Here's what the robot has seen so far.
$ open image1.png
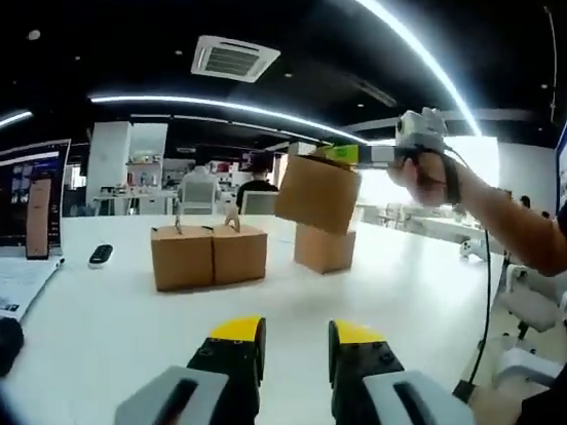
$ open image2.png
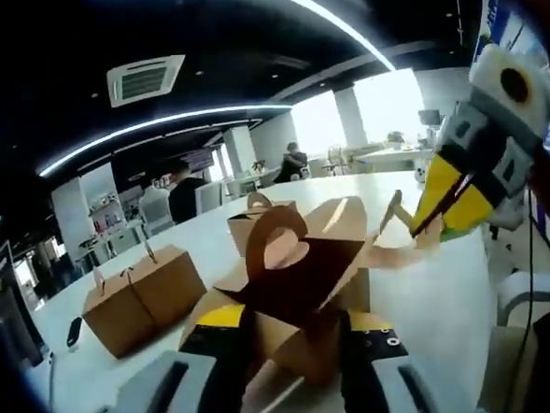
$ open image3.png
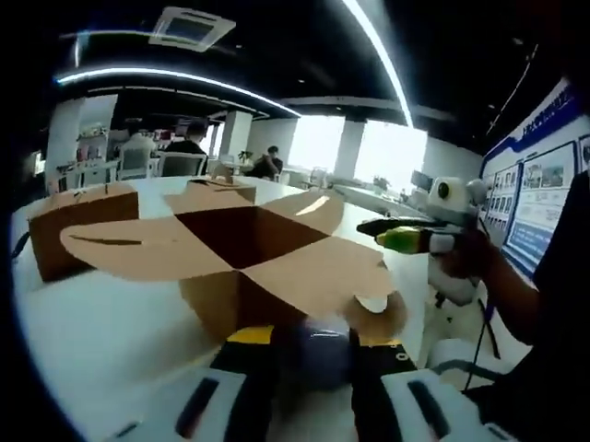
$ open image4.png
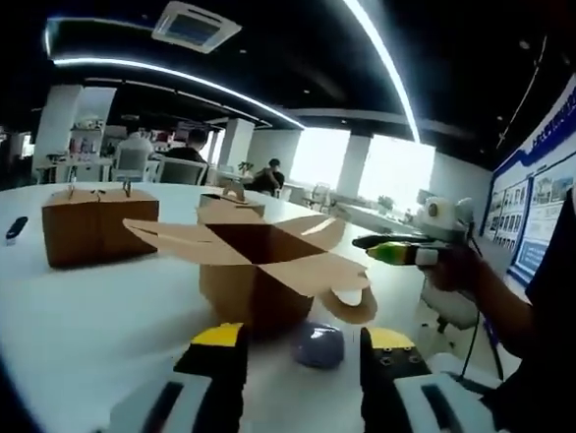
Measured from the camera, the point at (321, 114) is 4.24 m away.
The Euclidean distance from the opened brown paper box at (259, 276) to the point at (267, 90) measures 4.41 m.
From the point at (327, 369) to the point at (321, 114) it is 4.81 m.
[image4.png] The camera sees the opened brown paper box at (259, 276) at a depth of 0.15 m.
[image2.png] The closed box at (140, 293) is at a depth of 0.19 m.
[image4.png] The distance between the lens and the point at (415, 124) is 2.79 m.
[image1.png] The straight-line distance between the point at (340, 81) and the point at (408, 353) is 3.49 m.
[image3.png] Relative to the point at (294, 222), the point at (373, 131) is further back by 3.65 m.
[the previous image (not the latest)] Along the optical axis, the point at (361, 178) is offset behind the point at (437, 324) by 2.98 m.
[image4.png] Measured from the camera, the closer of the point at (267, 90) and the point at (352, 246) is the point at (352, 246).
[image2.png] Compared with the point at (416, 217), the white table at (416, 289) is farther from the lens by 0.08 m.
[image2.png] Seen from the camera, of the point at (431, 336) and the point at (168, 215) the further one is the point at (168, 215).
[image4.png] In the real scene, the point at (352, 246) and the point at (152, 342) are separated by 0.55 m, point to point.
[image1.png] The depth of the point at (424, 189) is 0.25 m.
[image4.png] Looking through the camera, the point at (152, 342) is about 0.12 m away.
